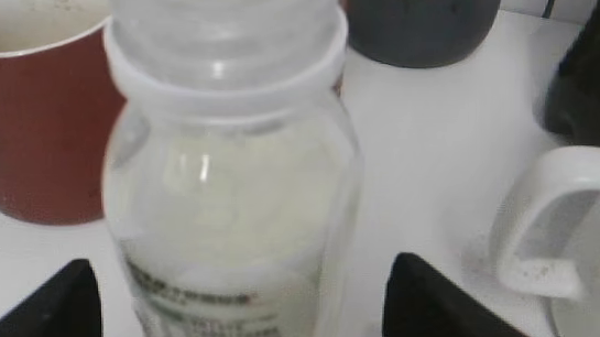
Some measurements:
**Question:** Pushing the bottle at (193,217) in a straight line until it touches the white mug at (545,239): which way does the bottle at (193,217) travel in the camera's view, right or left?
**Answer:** right

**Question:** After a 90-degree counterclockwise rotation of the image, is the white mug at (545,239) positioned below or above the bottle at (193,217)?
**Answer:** above

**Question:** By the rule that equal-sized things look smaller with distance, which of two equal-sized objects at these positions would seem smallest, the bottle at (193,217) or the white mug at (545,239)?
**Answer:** the white mug

